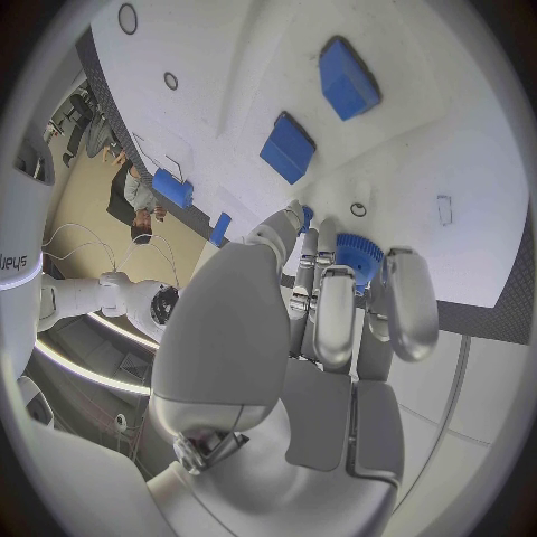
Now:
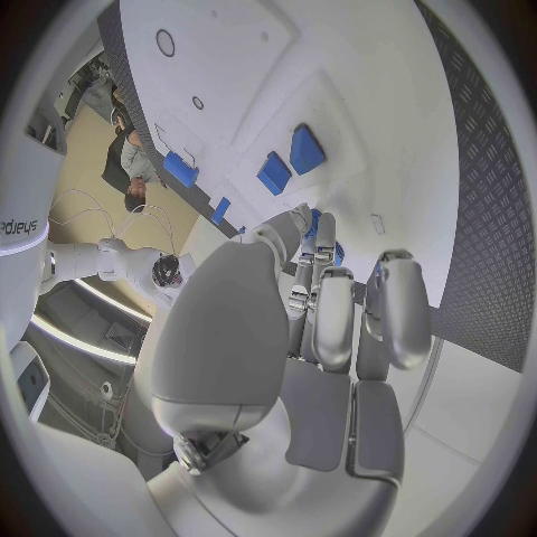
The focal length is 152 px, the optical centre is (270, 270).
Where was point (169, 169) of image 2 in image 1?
[159, 189]
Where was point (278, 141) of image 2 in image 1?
[289, 90]
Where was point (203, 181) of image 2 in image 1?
[199, 199]
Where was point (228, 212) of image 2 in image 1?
[230, 229]
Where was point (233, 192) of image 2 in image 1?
[233, 204]
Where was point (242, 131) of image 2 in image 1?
[232, 102]
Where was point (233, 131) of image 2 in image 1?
[219, 104]
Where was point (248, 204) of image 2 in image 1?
[253, 215]
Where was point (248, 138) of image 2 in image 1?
[243, 111]
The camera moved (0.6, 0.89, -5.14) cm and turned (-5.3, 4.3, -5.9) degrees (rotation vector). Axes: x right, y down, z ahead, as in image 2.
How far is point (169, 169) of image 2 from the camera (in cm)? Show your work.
Same point in image 1: (159, 189)
Lens distortion: too large to triangulate
Depth ≈ 20.7 cm
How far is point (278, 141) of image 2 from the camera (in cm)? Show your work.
Same point in image 1: (289, 90)
Lens distortion: too large to triangulate
Depth ≈ 9.5 cm
